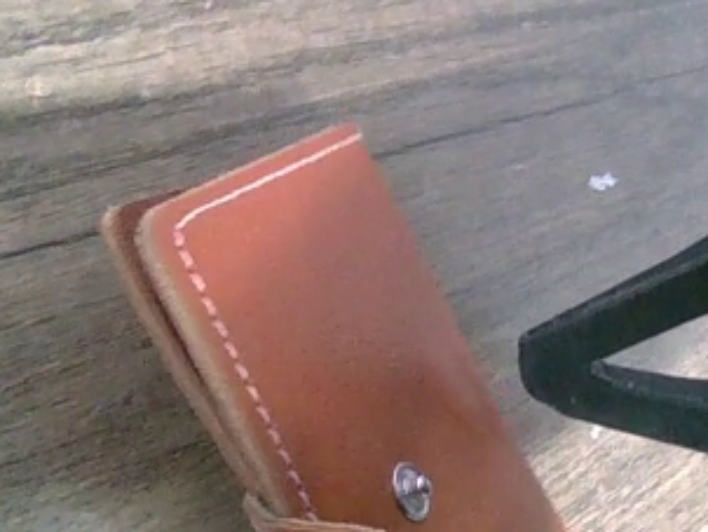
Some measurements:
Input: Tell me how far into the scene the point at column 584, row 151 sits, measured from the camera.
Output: Close to 22.1cm.
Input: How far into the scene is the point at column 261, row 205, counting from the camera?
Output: Approximately 12.5cm.
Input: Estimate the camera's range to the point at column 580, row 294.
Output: 21.2cm from the camera.
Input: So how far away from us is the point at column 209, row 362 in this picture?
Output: About 10.8cm.
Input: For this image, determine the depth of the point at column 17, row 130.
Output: Around 15.6cm.
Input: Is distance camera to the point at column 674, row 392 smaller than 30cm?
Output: Yep
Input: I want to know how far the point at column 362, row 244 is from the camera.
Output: It's about 14.4cm away.
